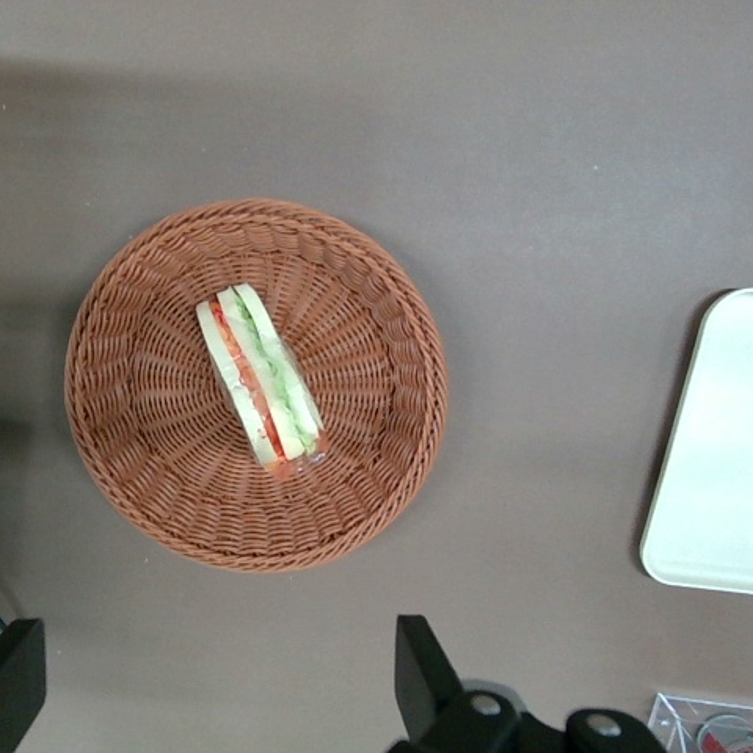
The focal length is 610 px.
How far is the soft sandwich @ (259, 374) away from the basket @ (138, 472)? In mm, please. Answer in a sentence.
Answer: The distance is about 158 mm.
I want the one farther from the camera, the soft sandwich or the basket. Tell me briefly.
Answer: Probably the basket.
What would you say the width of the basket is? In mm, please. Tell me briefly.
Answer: About 292 mm, judging by the image.
